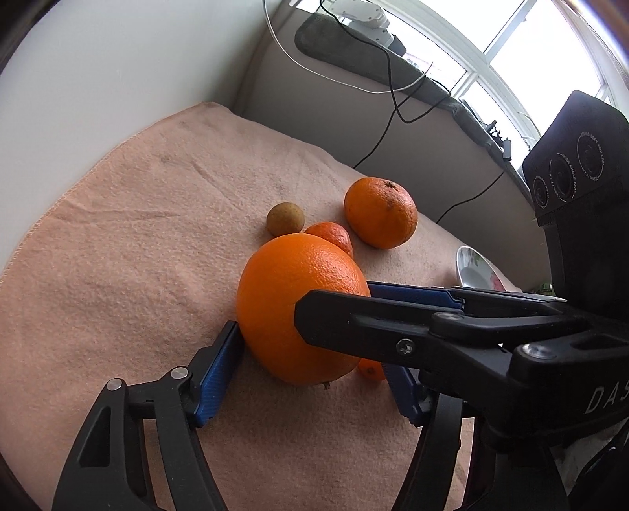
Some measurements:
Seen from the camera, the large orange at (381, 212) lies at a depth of 7.6 inches.
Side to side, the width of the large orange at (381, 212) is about 2.8 inches.
